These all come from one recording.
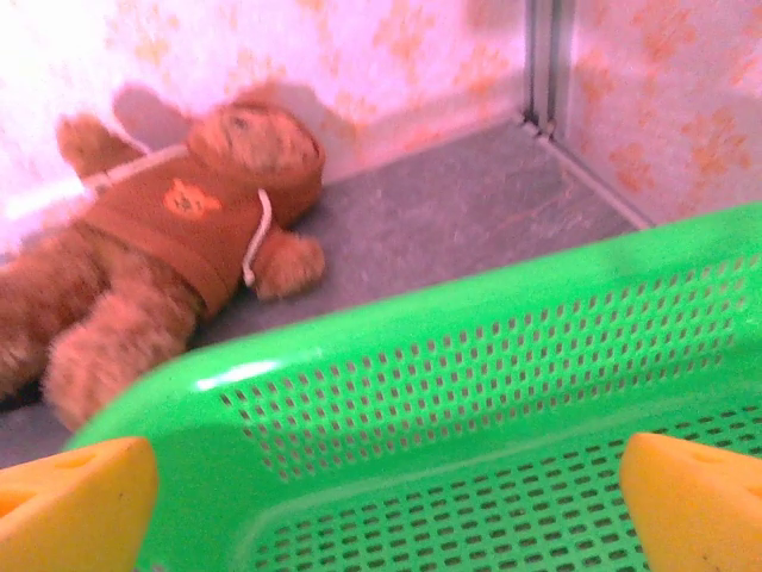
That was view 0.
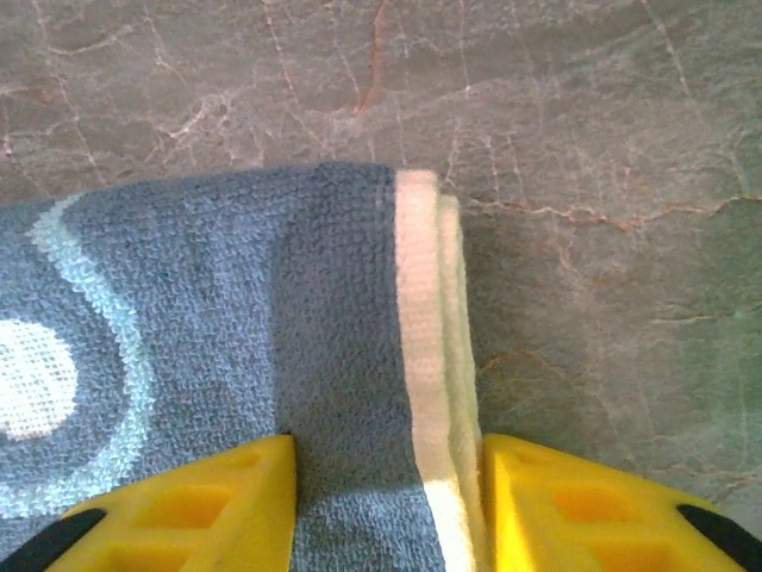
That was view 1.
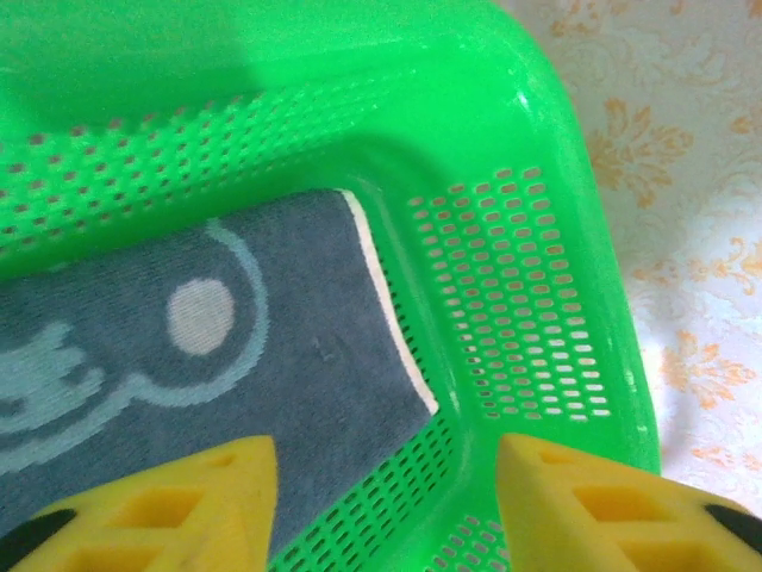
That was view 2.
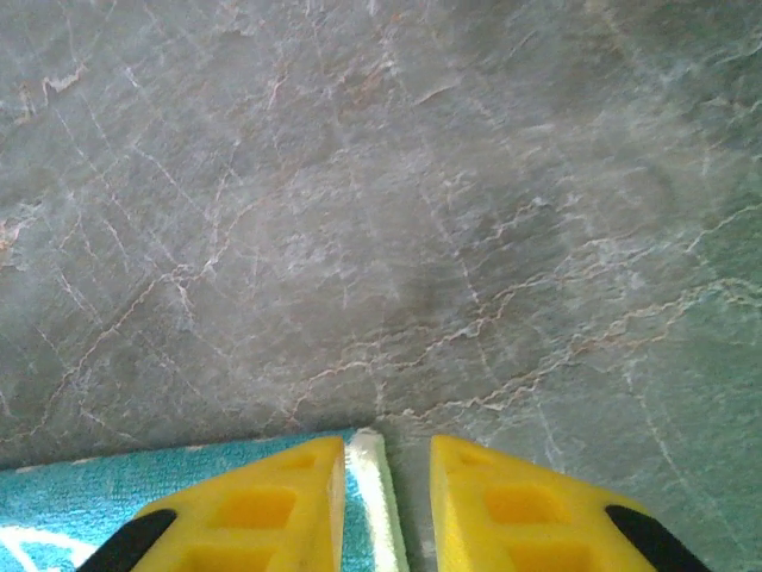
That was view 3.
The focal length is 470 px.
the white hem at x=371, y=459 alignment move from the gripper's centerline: 0.2 in to the left, 0.8 in down.
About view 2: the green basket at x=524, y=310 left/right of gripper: Right.
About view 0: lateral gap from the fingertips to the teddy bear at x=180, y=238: 5.5 in to the left.
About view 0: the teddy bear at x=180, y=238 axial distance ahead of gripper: 9.0 in.
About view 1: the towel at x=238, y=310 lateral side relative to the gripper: Left.
